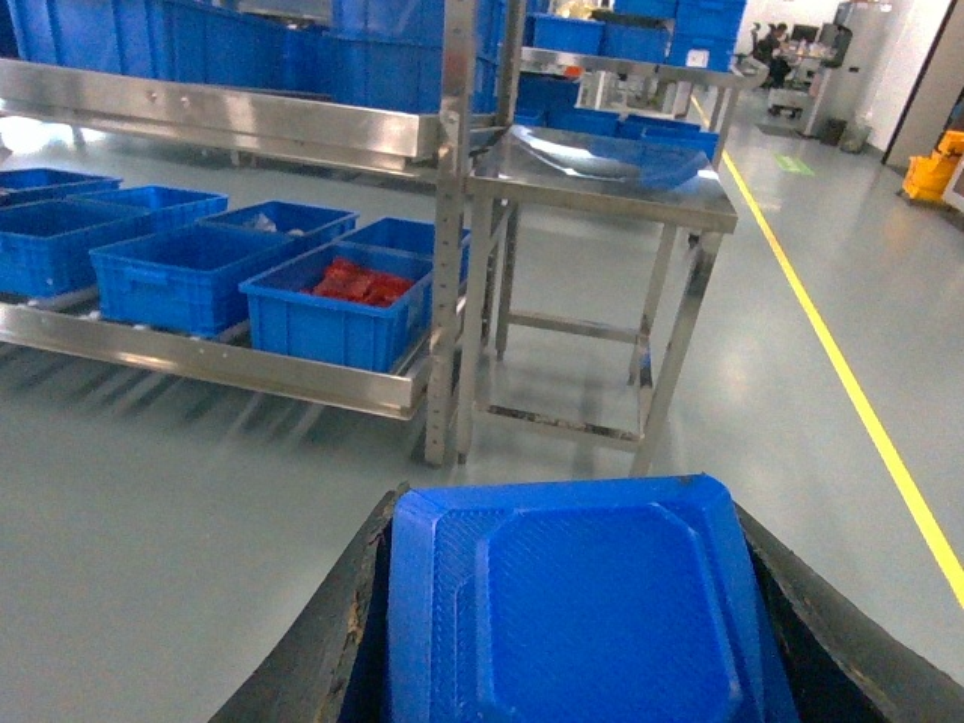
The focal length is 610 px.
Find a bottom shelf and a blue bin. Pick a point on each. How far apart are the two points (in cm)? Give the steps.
Bottom shelf: at (226, 362), depth: about 139.5 cm
Blue bin: at (573, 603), depth: about 7.0 cm
Gap in the image plane: about 63.2 cm
Depth gap = 139.5 - 7.0 = 132.5 cm
Straight-line distance = sqrt(gap in the image plane^2 + depth gap^2) = sqrt(63.2^2 + 132.5^2) = 146.8 cm
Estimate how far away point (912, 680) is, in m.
0.063
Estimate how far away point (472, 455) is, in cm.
170.7
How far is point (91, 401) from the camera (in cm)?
174.9
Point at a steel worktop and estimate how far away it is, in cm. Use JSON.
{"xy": [603, 173], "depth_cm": 136.9}
